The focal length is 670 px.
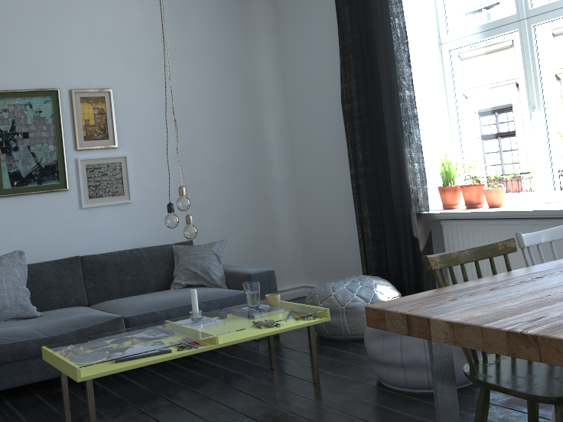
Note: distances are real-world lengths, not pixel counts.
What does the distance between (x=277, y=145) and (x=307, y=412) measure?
136 inches

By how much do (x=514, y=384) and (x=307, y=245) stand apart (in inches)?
172

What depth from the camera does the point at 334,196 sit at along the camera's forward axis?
600cm

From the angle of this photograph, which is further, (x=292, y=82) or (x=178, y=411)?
(x=292, y=82)

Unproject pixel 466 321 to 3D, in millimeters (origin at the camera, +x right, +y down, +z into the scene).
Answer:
(469, 278, 1774)

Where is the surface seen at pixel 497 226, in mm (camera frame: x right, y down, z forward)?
(1445, 99, 4642)

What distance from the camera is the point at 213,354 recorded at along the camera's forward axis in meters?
4.63

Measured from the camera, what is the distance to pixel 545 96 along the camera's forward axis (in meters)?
4.74

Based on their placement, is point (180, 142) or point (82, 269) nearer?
point (82, 269)

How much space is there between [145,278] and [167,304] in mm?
696

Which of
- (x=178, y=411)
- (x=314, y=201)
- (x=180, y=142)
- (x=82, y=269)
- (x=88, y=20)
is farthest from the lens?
(x=314, y=201)

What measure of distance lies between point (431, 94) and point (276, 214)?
1858mm

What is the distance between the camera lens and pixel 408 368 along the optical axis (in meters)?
3.46

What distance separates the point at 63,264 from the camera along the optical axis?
4.88m

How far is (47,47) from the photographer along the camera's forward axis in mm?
5187

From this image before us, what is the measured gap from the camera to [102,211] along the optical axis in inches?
214

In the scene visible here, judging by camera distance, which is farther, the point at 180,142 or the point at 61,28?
the point at 180,142

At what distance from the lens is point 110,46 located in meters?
5.48

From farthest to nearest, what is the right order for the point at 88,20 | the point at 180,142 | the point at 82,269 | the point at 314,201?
the point at 314,201 → the point at 180,142 → the point at 88,20 → the point at 82,269

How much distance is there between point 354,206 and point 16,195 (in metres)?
2.68

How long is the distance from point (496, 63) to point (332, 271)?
229 cm

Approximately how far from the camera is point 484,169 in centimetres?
524

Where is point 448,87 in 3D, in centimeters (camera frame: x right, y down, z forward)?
(133, -99, 541)
